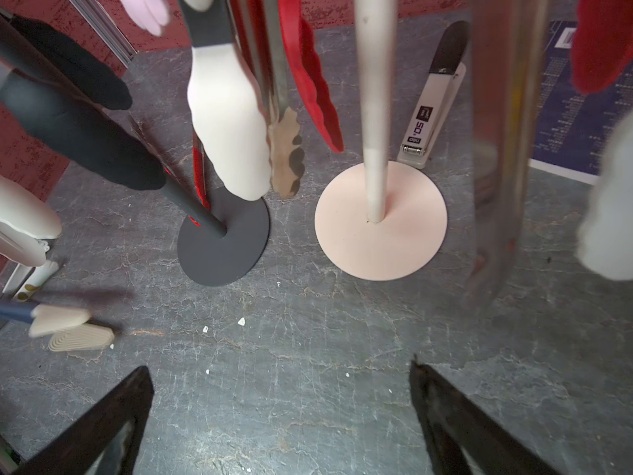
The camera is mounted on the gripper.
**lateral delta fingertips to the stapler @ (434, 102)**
16.7 cm to the right

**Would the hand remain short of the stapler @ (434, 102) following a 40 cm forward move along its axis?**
No

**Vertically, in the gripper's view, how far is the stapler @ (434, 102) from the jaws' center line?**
7.6 cm up

